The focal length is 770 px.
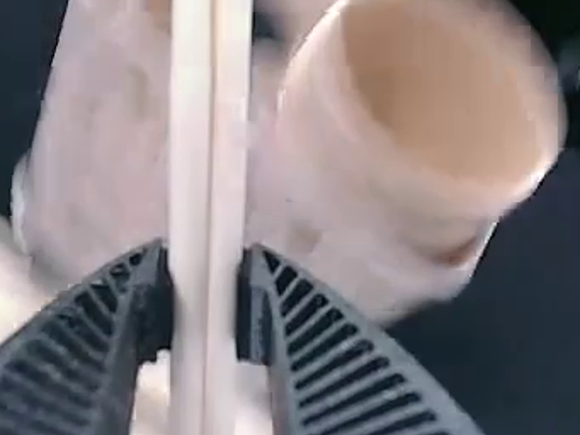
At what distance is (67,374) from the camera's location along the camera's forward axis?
0.321 feet

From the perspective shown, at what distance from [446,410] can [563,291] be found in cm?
36.0

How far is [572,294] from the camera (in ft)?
1.42

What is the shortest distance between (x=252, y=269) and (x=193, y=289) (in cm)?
1.3

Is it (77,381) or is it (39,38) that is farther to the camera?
(39,38)

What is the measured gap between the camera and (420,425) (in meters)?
0.09

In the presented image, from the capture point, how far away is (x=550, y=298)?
1.394 ft

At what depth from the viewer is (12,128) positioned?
337 millimetres

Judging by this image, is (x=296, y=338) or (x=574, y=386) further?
(x=574, y=386)

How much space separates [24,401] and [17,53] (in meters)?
0.29

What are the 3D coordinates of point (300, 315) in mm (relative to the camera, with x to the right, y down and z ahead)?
(1, 14, 112)

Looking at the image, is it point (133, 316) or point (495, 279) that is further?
point (495, 279)

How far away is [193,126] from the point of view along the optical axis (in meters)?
0.13

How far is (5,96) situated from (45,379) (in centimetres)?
27.4

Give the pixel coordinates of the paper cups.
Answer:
(420,104)

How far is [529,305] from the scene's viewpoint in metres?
0.42

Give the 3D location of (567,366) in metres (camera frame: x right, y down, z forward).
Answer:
(0.140, 0.074, 0.412)

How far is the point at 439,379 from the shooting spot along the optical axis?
379 millimetres
